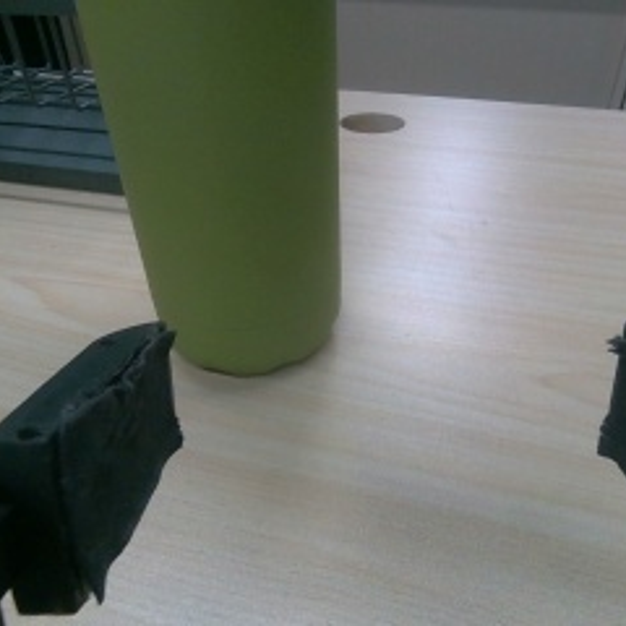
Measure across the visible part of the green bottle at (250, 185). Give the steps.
Actual size ≈ 6.7 cm
Endpoints: (126, 188), (338, 184)
Apparent size = √((338 - 126)² + (188 - 184)²) = 212 px
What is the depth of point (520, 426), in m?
0.189
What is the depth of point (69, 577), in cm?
6.6
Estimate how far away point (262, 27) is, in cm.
14.2
